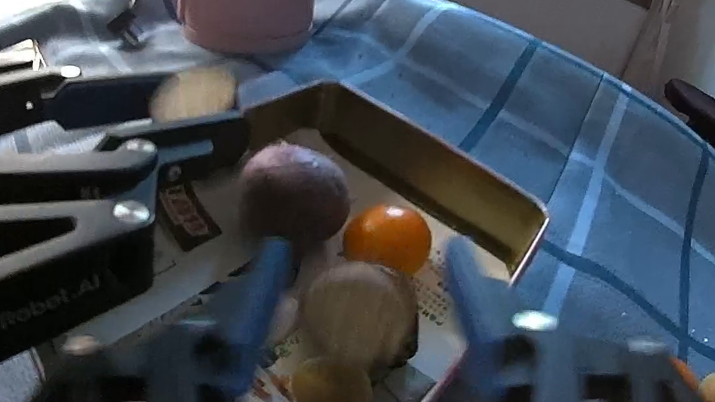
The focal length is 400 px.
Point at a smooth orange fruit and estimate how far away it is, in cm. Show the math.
Location: (390, 235)
Endpoints: (346, 226), (430, 246)
Apparent size = √((430 − 346)² + (246 − 226)²) = 86 px
Actual size ≈ 3.8 cm
Depth = focal length × actual size ÷ apparent size = 400 × 3.8 ÷ 86 = 17.7 cm
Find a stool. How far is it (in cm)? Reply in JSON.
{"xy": [688, 95], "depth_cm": 144.4}
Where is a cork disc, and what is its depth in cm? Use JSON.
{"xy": [197, 92], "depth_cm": 12.6}
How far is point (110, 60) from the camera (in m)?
0.285
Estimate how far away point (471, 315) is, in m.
0.080
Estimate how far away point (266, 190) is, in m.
0.155
